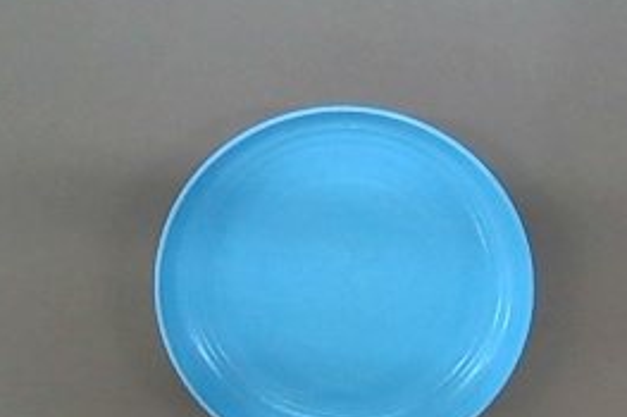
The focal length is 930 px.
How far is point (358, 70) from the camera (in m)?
0.47
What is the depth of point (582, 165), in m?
0.49
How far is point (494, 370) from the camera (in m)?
0.50
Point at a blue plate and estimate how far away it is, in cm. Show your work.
Location: (346, 275)
Edge pixels: (156, 285), (532, 285)
Size in the image = 532 − 156 = 376 px
True size ≈ 19.7 cm
Depth = focal length × true size ÷ size in the image = 930 × 19.7 ÷ 376 = 48.7 cm
